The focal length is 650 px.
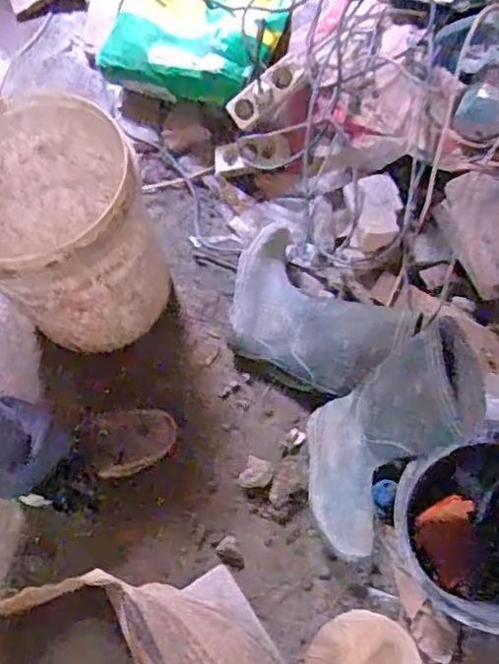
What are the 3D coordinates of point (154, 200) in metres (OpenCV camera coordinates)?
(-0.200, -0.277, 1.389)

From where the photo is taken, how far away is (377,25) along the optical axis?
1128mm

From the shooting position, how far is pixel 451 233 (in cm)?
106.4

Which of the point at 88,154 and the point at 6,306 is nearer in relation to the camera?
the point at 88,154

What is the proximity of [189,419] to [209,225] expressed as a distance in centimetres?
42.0

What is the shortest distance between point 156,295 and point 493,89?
65.0 cm

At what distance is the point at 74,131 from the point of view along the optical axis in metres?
1.098

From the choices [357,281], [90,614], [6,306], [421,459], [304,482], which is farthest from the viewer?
[6,306]

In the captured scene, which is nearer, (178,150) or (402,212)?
(402,212)

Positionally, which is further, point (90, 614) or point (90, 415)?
point (90, 415)

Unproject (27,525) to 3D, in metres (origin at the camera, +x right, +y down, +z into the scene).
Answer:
(-0.372, 0.326, 1.091)

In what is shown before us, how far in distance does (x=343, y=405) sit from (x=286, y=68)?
23.66 inches

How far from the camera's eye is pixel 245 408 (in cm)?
116.0

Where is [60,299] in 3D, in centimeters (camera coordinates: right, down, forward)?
(-28.9, -4.9, 101.1)

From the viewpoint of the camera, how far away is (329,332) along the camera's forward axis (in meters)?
1.117

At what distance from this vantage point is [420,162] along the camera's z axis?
3.531ft

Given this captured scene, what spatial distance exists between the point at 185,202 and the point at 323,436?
60.1 centimetres

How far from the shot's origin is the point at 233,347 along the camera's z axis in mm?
1207

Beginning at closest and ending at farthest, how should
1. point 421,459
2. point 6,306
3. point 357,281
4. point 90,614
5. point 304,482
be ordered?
point 90,614 → point 421,459 → point 304,482 → point 357,281 → point 6,306

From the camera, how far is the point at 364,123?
112.4cm

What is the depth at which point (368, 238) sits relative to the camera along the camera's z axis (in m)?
1.094

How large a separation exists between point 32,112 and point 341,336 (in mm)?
618

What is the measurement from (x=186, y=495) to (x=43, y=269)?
17.73 inches
